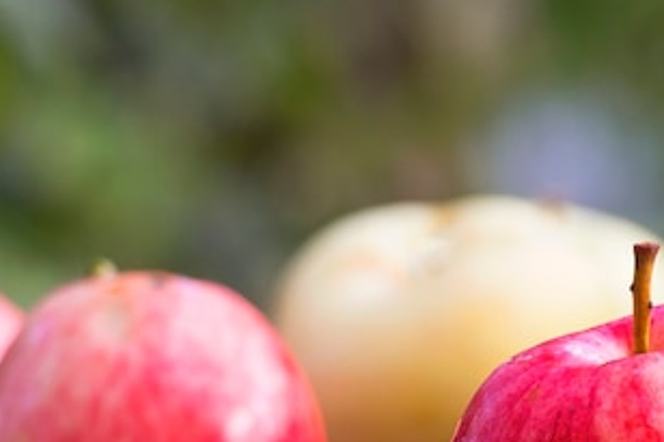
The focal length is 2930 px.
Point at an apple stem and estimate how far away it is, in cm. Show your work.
Location: (643, 292)
Opposite edges: (641, 352), (645, 240)
Apparent size = sqrt((645 - 641)^2 + (352 - 240)^2) = 112 px
True size ≈ 1.7 cm
Depth = focal length * true size / apparent size = 2930 * 1.7 / 112 = 44.5 cm
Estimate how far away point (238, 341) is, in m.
0.54
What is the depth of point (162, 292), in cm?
54.2
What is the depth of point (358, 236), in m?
0.71
